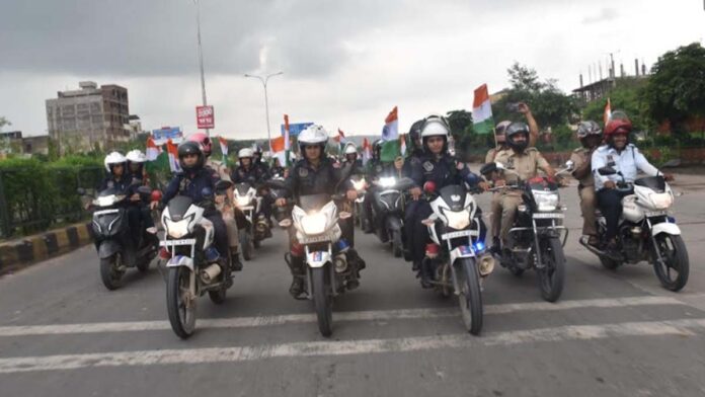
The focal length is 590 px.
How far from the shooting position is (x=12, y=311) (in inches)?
236

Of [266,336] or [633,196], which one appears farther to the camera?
[633,196]

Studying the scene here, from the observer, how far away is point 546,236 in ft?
17.9

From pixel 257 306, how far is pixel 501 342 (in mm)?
2480

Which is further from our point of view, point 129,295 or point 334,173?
point 129,295

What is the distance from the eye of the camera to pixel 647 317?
15.7 ft

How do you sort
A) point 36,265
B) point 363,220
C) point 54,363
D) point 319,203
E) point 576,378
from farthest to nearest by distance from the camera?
point 363,220, point 36,265, point 319,203, point 54,363, point 576,378

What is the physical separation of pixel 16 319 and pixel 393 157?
232 inches

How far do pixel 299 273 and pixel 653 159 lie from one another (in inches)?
891

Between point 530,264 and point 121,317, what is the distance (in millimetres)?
3959

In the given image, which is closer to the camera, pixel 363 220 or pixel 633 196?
pixel 633 196

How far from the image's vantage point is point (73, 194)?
476 inches

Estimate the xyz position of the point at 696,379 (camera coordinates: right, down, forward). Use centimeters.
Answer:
(206, 108, 350)

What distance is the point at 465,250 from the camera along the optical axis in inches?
178

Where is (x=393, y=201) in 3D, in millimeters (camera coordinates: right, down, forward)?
(556, 34, 7941)

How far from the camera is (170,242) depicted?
189 inches

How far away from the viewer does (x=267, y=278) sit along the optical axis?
7180mm

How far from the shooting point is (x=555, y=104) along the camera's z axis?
46.3 m

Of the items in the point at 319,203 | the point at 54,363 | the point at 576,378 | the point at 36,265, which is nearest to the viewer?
the point at 576,378

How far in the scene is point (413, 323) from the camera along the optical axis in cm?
491

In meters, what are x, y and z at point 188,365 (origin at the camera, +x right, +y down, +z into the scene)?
(-1.14, 1.17, 4.10)

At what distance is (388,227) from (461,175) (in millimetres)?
3029

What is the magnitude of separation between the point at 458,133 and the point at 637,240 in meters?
53.8
